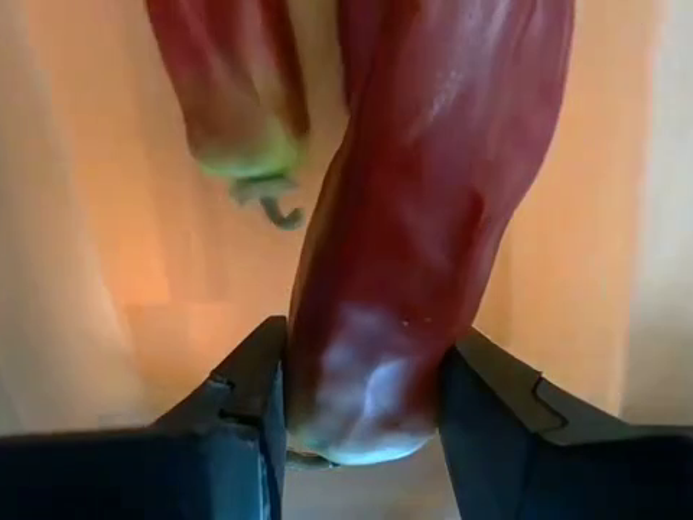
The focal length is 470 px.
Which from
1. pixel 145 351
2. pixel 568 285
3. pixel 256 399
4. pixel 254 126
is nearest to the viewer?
pixel 256 399

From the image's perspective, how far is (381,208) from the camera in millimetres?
74

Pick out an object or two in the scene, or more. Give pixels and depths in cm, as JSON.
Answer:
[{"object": "dark red chili", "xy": [423, 217], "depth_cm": 7.4}]

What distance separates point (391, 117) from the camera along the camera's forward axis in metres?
0.069

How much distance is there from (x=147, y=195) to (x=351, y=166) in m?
0.139

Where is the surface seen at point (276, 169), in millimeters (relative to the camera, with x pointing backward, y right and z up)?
(-147, -22, 28)

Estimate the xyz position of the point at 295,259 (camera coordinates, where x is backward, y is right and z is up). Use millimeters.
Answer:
(-192, -21, 0)

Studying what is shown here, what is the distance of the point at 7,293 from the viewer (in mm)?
155

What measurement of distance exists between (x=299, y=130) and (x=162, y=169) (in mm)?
70

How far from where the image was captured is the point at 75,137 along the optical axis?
178mm

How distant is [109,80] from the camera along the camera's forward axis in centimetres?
17.1

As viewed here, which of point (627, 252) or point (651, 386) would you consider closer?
point (627, 252)

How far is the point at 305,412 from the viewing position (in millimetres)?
78

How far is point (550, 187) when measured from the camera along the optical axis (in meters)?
0.176

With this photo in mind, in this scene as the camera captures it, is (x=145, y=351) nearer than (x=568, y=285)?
No

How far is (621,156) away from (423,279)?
133 mm

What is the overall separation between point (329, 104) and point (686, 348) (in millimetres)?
176

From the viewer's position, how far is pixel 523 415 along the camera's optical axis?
6.4 centimetres
